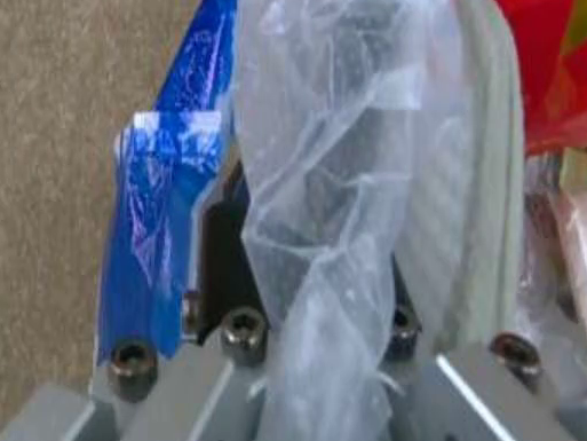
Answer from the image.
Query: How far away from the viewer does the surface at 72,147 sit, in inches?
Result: Its depth is about 14.5 inches.
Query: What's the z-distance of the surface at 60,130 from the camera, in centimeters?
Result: 36.9 centimeters from the camera.
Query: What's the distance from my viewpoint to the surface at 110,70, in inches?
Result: 15.4 inches or so.
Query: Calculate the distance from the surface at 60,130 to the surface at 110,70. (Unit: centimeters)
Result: I get 5.0 centimeters.
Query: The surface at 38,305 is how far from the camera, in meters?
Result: Around 0.335 meters.
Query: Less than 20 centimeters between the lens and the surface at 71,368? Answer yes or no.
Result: No.
